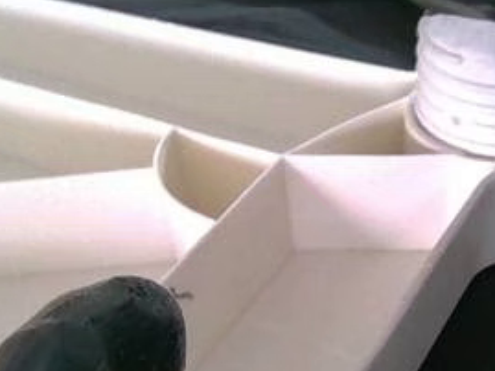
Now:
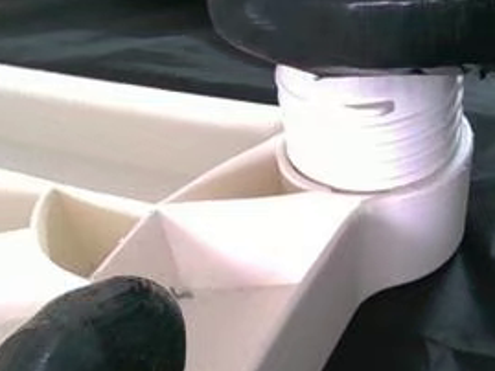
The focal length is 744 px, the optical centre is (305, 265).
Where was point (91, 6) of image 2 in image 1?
out of view
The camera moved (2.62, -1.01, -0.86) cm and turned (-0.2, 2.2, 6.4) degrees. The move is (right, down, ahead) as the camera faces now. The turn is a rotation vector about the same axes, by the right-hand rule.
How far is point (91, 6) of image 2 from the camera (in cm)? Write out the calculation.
Same point in image 1: out of view, so can't triangulate
Estimated depth ≈ 39.5 cm
